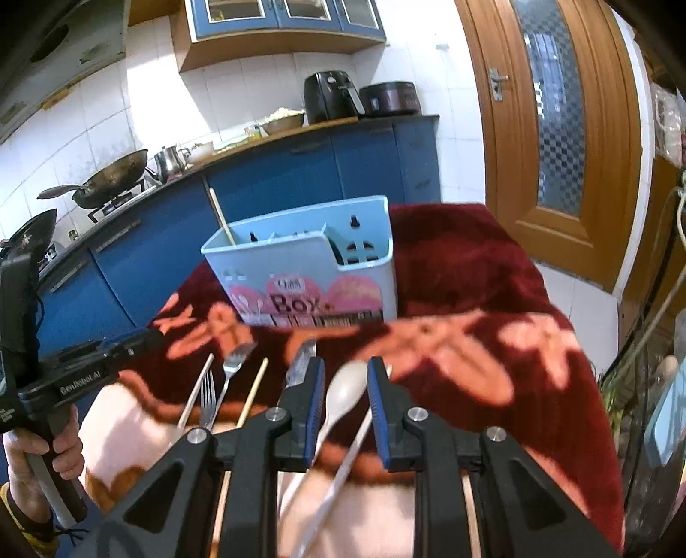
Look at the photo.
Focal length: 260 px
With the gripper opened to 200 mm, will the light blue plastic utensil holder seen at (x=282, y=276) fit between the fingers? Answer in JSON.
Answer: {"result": true}
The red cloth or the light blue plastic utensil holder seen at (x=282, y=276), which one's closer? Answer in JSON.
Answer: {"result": "red cloth"}
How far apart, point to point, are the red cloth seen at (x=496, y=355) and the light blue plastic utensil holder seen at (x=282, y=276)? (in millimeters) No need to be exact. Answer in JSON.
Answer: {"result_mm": 202}
